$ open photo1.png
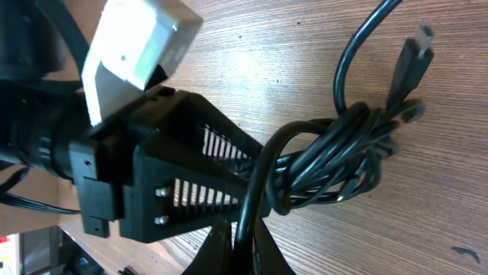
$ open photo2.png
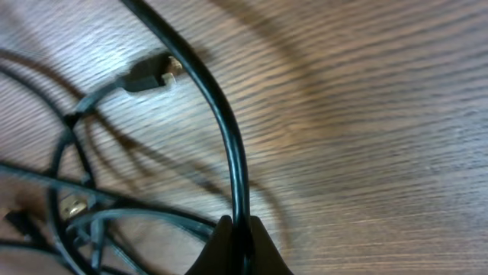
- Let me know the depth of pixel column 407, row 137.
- Along the camera's viewing axis, pixel column 407, row 137 is 9.4 centimetres out.
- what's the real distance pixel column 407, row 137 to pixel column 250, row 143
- The distance from pixel column 407, row 137 to pixel column 250, row 143 is 6.2 centimetres.
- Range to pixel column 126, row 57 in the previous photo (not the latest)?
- The camera depth at pixel column 126, row 57 in the previous photo (not the latest) is 11.4 centimetres.
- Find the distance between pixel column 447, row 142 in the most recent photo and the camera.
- The camera is separated from pixel column 447, row 142 in the most recent photo by 9.1 centimetres.
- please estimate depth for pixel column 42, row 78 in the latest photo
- Pixel column 42, row 78 in the latest photo is at a depth of 12.4 centimetres.
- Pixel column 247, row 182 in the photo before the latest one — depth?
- The estimated depth of pixel column 247, row 182 in the photo before the latest one from the camera is 14.2 centimetres.
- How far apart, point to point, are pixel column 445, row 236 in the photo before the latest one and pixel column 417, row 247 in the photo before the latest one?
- The estimated distance from pixel column 417, row 247 in the photo before the latest one to pixel column 445, row 236 in the photo before the latest one is 2.5 centimetres.
